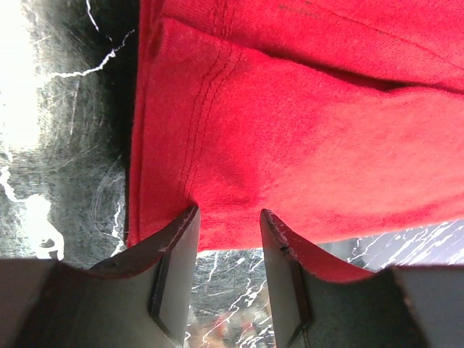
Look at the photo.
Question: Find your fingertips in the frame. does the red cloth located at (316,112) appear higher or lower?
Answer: higher

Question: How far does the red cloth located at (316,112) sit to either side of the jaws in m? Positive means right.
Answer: +0.040

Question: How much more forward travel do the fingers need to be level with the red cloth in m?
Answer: 0.025

